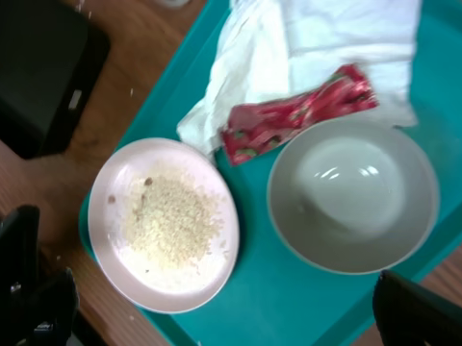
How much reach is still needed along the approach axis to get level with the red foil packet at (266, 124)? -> 17.9 cm
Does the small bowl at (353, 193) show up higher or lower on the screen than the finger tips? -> higher
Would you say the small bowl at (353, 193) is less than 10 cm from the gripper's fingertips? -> no
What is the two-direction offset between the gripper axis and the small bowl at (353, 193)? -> right: 11.3 cm, down: 6.0 cm
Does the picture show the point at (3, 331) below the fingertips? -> yes
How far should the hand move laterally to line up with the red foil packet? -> right: 3.4 cm
